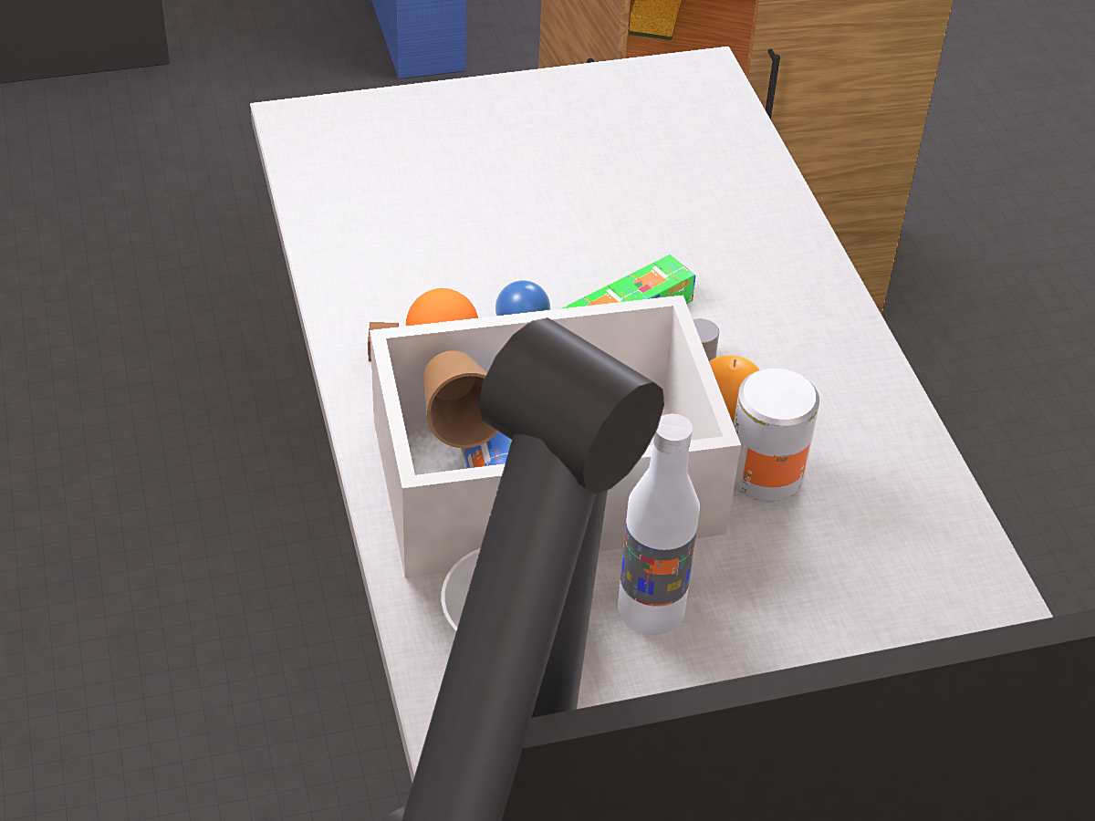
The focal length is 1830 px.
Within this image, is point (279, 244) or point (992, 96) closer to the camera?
point (279, 244)

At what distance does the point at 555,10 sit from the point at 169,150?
96.2cm

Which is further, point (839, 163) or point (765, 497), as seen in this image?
point (839, 163)

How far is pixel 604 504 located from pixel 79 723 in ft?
5.649

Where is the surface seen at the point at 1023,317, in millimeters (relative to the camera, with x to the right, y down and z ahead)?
(854, -166, 3284)

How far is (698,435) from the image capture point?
1.700 meters

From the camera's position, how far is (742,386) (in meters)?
1.677

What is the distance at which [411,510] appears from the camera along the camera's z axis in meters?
1.580

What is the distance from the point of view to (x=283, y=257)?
332.3 cm

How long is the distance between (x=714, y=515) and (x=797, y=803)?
0.493 meters

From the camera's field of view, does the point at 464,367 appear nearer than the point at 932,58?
Yes

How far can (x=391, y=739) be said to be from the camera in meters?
2.599

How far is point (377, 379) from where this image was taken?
1678 mm

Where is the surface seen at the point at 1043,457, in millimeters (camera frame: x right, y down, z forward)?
(824, 78, 3040)

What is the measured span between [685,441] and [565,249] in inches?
21.87

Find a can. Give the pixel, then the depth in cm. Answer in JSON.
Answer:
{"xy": [774, 432], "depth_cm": 165.4}

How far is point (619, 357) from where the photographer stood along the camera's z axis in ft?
5.801

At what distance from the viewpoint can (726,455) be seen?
1.615m
